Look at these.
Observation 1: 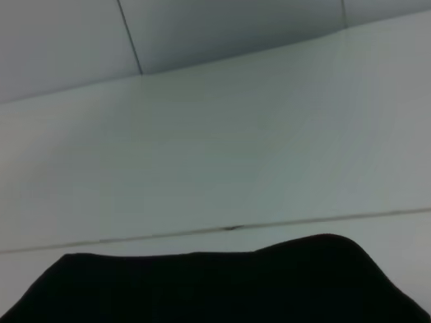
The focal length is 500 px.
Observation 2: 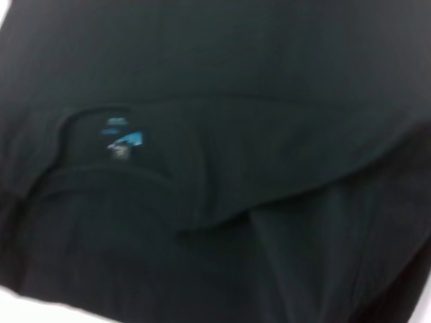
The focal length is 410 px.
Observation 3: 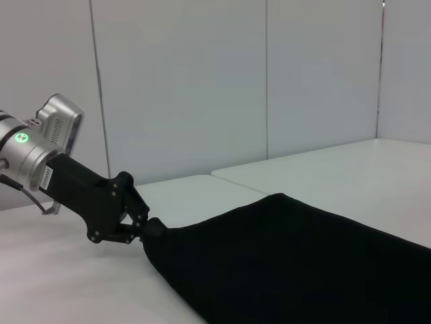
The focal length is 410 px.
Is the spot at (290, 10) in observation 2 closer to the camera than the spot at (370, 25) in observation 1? yes
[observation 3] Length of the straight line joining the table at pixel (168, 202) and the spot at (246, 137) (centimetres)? 33.2
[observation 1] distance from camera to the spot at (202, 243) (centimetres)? 37.2
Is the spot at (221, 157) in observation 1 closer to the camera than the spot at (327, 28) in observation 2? no
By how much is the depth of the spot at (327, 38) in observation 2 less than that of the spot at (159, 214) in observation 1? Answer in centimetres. 11.0
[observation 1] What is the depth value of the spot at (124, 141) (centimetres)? 64.2
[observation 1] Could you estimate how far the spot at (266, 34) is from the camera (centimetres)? 88.8
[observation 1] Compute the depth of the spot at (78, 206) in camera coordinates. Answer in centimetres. 49.6
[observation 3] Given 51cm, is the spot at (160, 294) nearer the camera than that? yes
